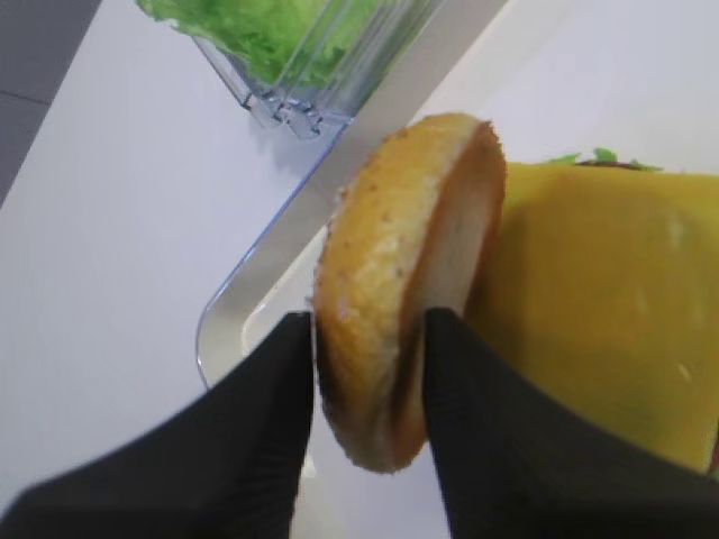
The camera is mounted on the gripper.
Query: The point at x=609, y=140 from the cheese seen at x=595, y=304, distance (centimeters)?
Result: 8.3 cm
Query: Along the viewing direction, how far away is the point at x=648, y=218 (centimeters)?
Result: 14.5 cm
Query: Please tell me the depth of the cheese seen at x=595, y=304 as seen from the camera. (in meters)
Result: 0.152 m
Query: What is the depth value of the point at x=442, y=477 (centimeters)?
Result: 10.5 cm
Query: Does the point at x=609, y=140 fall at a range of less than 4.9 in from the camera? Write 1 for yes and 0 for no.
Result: 0
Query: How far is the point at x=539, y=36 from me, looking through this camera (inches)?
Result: 9.0 in
